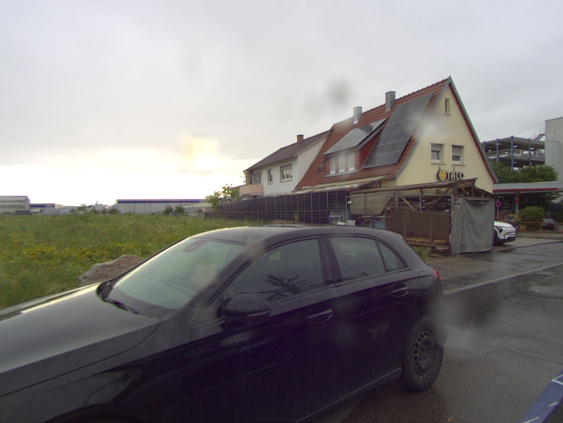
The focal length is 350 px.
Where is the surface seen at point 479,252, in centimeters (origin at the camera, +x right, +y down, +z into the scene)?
(741, 145, 1303)

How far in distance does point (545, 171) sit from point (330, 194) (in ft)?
171

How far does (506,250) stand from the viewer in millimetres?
15013

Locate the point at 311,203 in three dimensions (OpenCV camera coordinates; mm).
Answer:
(1847, -433, 20951)

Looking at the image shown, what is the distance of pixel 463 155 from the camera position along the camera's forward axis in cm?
2167

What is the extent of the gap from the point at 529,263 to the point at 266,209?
18.7m

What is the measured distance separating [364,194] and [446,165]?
7417 millimetres

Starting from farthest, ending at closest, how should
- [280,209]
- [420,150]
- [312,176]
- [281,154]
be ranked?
[281,154] → [312,176] → [280,209] → [420,150]

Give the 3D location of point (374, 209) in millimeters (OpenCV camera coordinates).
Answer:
(4325, -110, 16087)

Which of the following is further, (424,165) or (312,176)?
(312,176)

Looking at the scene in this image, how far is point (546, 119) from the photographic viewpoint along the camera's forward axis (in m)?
70.1

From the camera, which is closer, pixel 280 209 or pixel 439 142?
pixel 439 142

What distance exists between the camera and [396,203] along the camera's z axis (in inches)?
597

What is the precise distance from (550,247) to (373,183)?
8.13m

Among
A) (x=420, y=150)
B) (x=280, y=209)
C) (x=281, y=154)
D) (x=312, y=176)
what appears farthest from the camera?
(x=281, y=154)

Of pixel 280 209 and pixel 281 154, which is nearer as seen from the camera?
pixel 280 209

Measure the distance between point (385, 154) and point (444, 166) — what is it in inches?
137

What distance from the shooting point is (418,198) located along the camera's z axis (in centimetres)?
1530

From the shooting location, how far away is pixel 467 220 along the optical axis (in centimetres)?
1250

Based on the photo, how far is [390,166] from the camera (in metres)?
20.1

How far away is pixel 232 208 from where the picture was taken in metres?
35.6

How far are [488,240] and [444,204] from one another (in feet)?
7.22

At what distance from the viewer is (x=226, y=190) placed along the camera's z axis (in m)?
43.5
